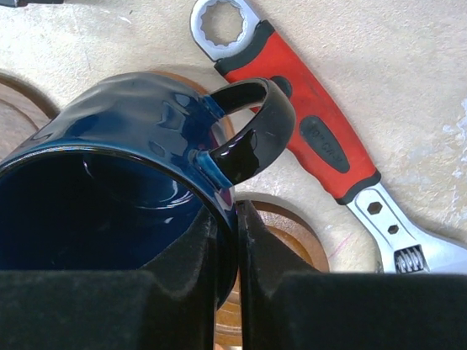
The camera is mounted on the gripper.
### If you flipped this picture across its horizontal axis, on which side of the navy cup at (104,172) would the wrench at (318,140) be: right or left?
Right.

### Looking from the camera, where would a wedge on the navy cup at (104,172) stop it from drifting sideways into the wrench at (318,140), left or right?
Right.

